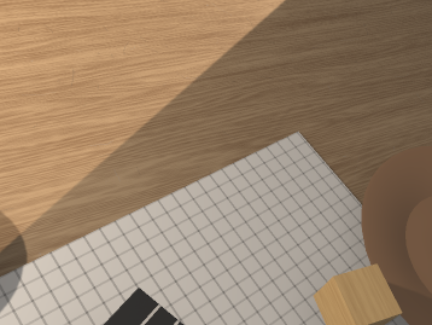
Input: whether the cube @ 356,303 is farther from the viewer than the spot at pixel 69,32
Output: No.
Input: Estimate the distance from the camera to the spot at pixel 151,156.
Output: The spot at pixel 151,156 sits about 0.407m away.
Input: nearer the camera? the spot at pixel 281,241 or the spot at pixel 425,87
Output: The spot at pixel 281,241 is nearer.
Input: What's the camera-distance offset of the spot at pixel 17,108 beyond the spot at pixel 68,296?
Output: The spot at pixel 17,108 sits 0.075m further back.
